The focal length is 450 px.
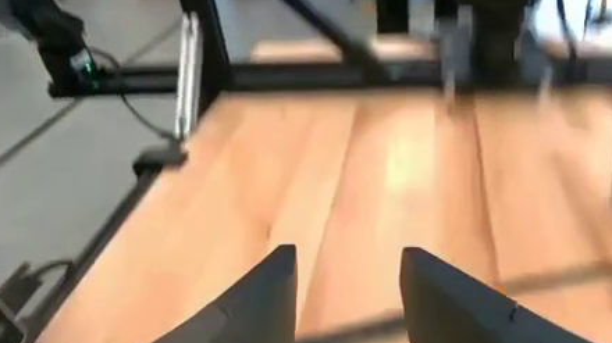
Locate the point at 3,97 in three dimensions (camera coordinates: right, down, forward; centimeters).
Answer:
(-191.0, -46.2, 289.4)

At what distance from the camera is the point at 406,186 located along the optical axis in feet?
1.386

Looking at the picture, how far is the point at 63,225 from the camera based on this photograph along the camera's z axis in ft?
5.682

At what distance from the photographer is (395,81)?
57.9cm

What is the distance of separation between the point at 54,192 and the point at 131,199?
1.721 metres

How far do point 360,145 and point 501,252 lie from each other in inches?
7.77

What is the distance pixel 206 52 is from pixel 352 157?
0.864 ft

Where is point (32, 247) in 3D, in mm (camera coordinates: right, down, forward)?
(-1006, 282, 1646)

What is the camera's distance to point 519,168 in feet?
1.388

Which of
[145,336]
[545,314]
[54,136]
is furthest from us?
[54,136]

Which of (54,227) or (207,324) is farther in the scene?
(54,227)

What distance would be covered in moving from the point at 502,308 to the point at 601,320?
0.914ft

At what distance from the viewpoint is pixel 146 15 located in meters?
3.920

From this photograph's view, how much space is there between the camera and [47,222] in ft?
5.793

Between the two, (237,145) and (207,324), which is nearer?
(207,324)

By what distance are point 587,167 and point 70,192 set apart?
196.5 centimetres

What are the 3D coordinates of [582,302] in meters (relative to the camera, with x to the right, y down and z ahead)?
(0.188, 0.089, 0.296)

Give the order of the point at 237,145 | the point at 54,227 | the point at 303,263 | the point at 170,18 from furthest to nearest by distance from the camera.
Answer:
the point at 170,18 > the point at 54,227 > the point at 237,145 > the point at 303,263

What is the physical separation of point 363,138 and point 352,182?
8.2cm

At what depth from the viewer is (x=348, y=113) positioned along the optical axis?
1.815 ft

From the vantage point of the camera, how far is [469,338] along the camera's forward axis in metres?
0.068

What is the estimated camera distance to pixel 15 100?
2.829 m

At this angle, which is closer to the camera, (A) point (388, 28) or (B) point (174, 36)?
(A) point (388, 28)
